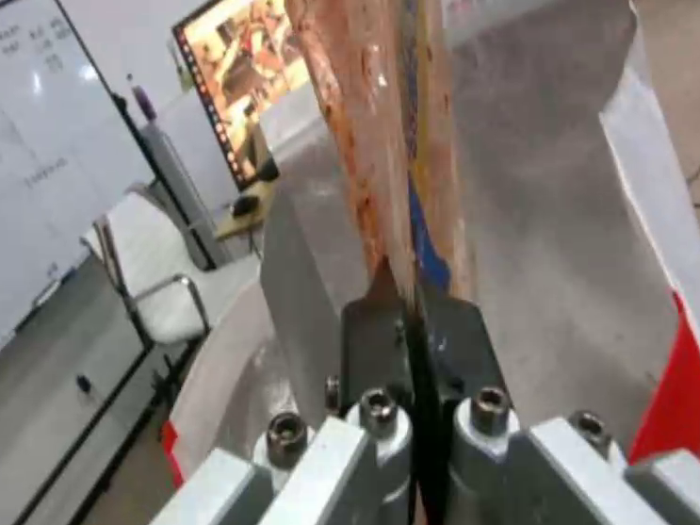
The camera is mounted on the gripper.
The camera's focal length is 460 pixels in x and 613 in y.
Input: Give me the direct distance from the white chair at column 154, row 254 to point column 304, row 26. (Unit: meters)
Output: Somewhere around 2.36 meters.
Input: Estimate how far from the lens point column 396, row 72 is. (Unit: meters)
Output: Maybe 0.13 meters.
Input: For this image, determine the depth of point column 173, row 177. (Unit: meters)
Output: Roughly 3.07 meters.
Input: Need depth of point column 146, row 316 from the camera. (Unit: meters)
Output: 2.06 meters from the camera.
Input: Depth ordering question: point column 140, row 286 in front of point column 304, row 26 relative to the camera? Return a boolean.
Output: False
Input: What is the distance between the camera and the white chair at column 154, row 254, in meters?
Output: It's 2.30 meters away.
Input: Checking: how far is point column 54, row 349 from my camera right now, in meters?
Output: Point column 54, row 349 sits about 2.50 meters away.
